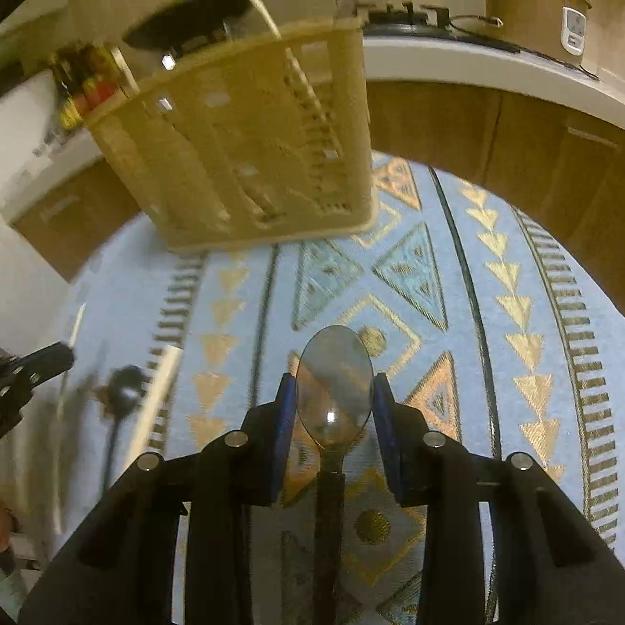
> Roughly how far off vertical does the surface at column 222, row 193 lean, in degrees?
0 deg
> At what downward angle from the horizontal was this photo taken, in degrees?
58 deg
